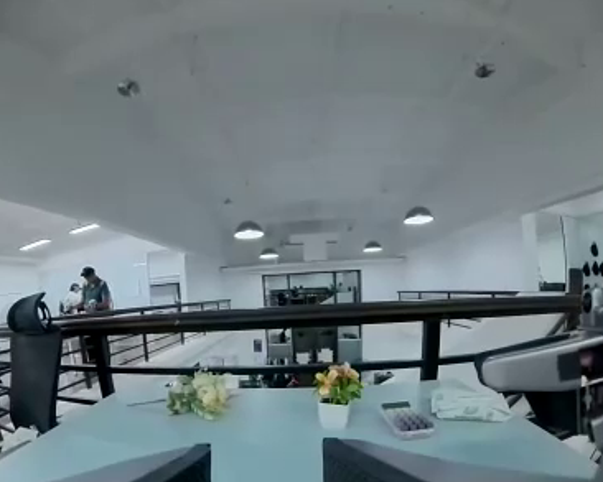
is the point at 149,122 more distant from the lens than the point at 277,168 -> Nope
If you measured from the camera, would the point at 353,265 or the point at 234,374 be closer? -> The point at 234,374
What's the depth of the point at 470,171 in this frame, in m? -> Approx. 4.0 meters
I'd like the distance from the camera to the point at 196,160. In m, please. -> Approx. 3.8 meters
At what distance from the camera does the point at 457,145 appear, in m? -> Approx. 3.9 meters
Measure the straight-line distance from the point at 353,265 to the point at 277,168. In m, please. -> Approx. 3.4 meters
